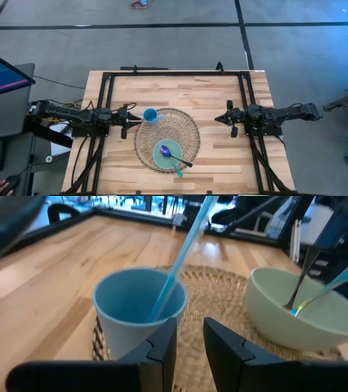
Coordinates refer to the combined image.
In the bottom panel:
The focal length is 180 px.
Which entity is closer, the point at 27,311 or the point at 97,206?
the point at 27,311

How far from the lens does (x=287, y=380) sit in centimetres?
3.9

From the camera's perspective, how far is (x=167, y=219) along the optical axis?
722mm

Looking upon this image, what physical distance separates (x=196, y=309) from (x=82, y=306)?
0.18m

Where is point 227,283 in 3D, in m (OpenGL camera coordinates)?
(0.118, 0.027, -0.397)

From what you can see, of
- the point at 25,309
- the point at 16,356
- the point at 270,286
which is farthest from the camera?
the point at 270,286

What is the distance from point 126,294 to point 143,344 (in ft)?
0.40

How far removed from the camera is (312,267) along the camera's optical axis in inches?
27.03

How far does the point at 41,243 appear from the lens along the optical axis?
425 millimetres

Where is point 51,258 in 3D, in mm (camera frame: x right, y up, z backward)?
(-267, 81, -378)

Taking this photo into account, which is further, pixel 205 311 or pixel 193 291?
pixel 193 291

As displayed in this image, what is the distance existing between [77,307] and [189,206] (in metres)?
0.54

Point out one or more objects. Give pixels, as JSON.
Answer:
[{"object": "blue straw", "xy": [181, 256]}]

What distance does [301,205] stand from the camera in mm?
582

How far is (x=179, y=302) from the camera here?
0.525ft

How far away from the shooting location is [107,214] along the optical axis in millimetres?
677

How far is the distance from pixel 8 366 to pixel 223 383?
234 mm

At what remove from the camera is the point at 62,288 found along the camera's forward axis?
305 millimetres
